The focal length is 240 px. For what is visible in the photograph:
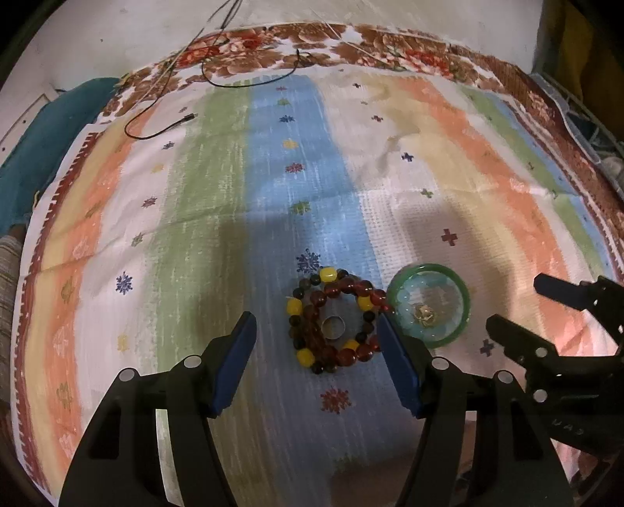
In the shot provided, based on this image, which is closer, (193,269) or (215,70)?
(193,269)

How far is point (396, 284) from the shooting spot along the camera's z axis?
0.645 ft

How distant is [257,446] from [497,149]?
0.541 meters

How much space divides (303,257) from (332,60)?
543 mm

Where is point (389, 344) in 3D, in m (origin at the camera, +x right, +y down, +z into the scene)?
(0.031, 0.037, 0.093)

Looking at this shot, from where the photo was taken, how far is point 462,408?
0.161ft

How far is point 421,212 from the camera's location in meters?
0.229

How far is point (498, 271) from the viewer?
19.9cm

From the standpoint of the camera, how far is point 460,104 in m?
0.386

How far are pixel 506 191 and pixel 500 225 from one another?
79mm

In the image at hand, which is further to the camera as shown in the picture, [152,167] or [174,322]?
[152,167]

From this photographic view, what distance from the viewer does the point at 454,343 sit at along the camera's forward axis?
0.171 meters

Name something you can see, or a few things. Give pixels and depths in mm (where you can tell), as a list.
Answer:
- small metal ring (333, 327)
- black cable (234, 86)
- striped cloth (273, 202): 236 mm

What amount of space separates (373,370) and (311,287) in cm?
8.4

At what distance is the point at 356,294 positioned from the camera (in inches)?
7.49

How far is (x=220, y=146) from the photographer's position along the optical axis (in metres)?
0.284

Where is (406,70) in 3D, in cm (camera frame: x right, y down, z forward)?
(23.7, -49.4, 45.4)

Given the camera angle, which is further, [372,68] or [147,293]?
[372,68]
